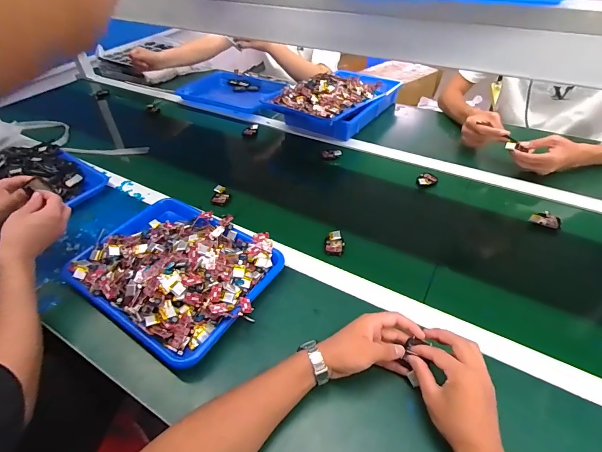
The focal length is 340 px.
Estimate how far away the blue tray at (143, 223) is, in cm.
60.4
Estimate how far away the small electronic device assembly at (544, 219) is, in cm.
69.6
